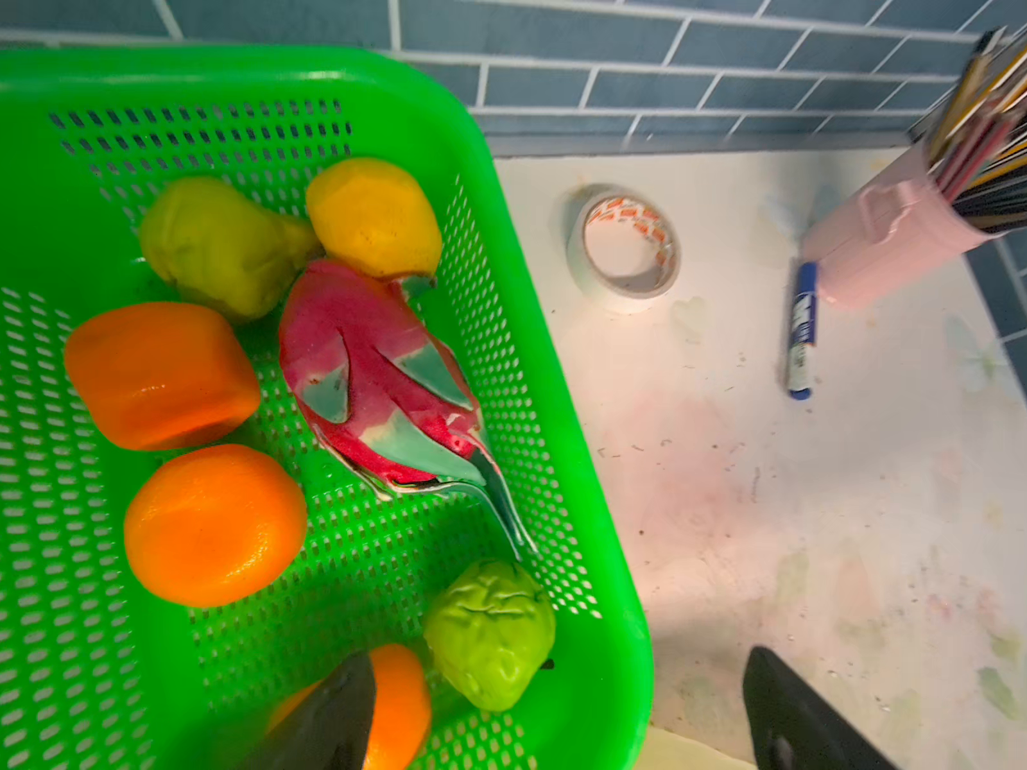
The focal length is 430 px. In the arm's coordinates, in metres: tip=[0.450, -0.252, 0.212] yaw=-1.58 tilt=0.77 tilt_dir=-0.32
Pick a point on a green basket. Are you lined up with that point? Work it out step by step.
Green basket: at (223, 69)
Spot straight below the gripper: (473, 597)
Offset right in the image ~ -0.136 m
Offset up in the image ~ 0.238 m
Image right, in the arm's axes = (cos(yaw), sin(yaw)) = (cos(-1.58), sin(-1.58)) = (-0.009, -1.000)
Image up, in the arm's axes = (-sin(yaw), cos(yaw)) = (1.000, -0.009)
Move = offset right * image right + offset up * image up = -0.136 * (-0.009, -1.000) + 0.238 * (1.000, -0.009) = (0.239, 0.134) m
New position = tip + move = (0.450, -0.252) + (0.239, 0.134) = (0.689, -0.118) m
Length of the move = sqrt(0.239**2 + 0.134**2) = 0.274 m
Lined up (within 0.02 m)? 0.274 >= 0.02, so no
